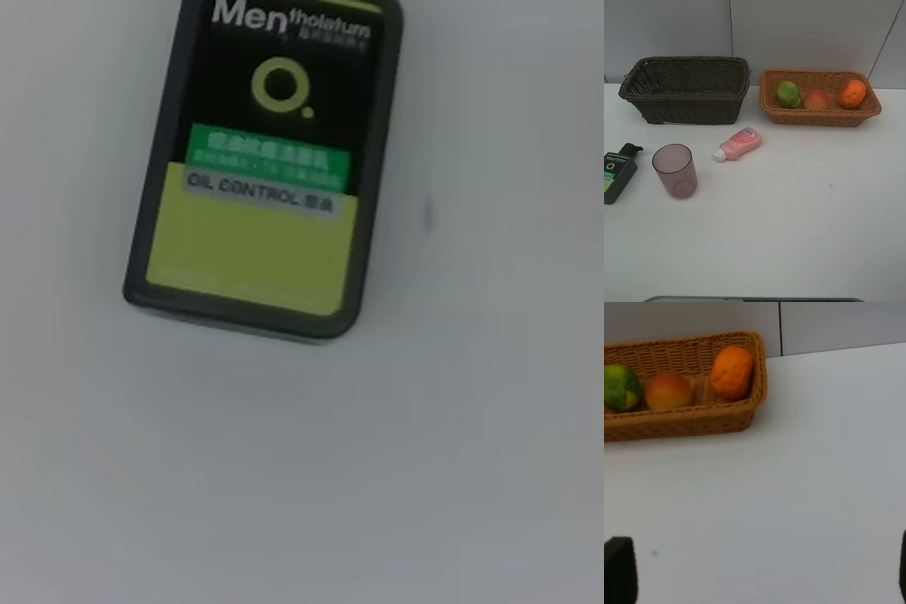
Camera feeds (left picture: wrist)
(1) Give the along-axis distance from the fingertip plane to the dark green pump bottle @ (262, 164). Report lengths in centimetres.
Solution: 17.4 cm
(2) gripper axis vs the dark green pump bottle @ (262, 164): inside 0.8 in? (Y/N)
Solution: N
